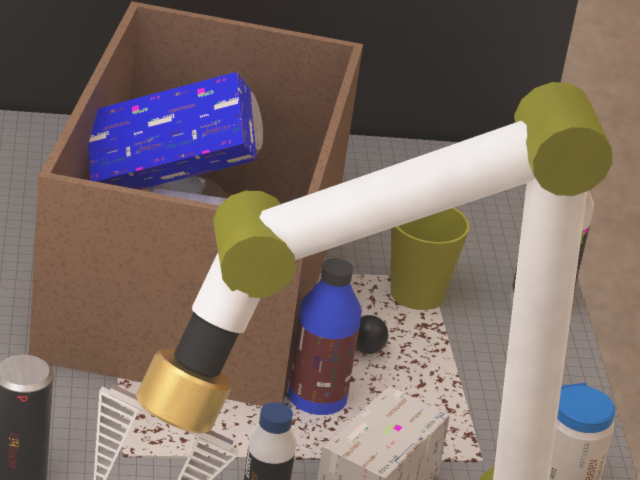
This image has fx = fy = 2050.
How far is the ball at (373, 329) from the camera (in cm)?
210.5
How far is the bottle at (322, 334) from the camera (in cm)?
201.6
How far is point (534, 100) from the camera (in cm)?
155.7
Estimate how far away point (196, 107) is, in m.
2.086
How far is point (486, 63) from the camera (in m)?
2.476
